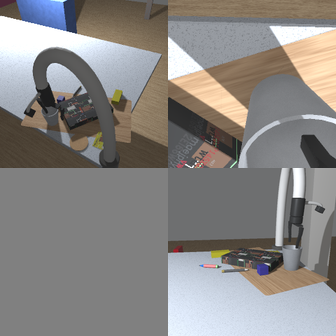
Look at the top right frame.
* **camera range to the spot at pixel (x=293, y=16):** 1032 millimeters
* **the spot at pixel (x=298, y=62) depth:** 255 millimeters
* **viewer distance to the cup near (x=281, y=152):** 248 millimeters
* **the spot at pixel (x=250, y=53) camera range:** 248 millimeters
* **the spot at pixel (x=182, y=35) depth from viewpoint:** 236 millimeters
